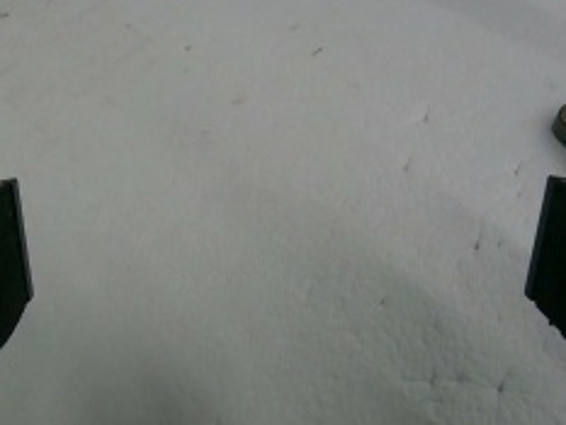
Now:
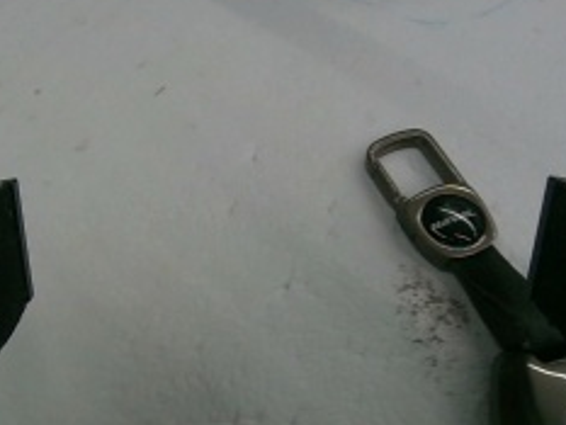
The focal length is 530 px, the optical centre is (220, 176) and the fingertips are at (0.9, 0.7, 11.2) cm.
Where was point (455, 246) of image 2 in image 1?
out of view
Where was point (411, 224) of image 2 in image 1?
out of view
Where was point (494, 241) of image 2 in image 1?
out of view
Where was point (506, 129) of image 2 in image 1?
out of view
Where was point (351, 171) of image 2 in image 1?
[536, 134]
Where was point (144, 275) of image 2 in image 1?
[316, 225]
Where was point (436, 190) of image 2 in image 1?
out of view
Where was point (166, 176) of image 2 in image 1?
[331, 131]
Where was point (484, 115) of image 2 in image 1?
out of view
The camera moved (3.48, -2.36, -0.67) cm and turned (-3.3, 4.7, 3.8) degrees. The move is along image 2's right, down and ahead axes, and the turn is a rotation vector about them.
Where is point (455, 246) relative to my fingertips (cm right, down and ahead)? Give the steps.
In image 1: out of view, so can't triangulate
Depth by eye ≈ 13.3 cm
Right of the camera = (x - centre x) · depth / focal length = (455 - 220) · 13.3 / 530 = 5.9 cm
Down from the camera = (y - centre y) · depth / focal length = (246 - 176) · 13.3 / 530 = 1.8 cm
Offset = (right, down, depth) - fingertips = (5.9, 1.8, 13.3) - (0.9, 0.7, 11.2) = (5.0, 1.1, 2.1) cm
Between the fingers? no
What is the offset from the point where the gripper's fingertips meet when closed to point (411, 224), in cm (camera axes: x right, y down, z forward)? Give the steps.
In image 1: out of view, so can't triangulate
Depth by eye ≈ 13.9 cm
Right of the camera = (x - centre x) · depth / focal length = (411 - 220) · 13.9 / 530 = 5.0 cm
Down from the camera = (y - centre y) · depth / focal length = (224 - 176) · 13.9 / 530 = 1.3 cm
Offset = (right, down, depth) - fingertips = (5.0, 1.3, 13.9) - (0.9, 0.7, 11.2) = (4.1, 0.6, 2.7) cm
Between the fingers? no
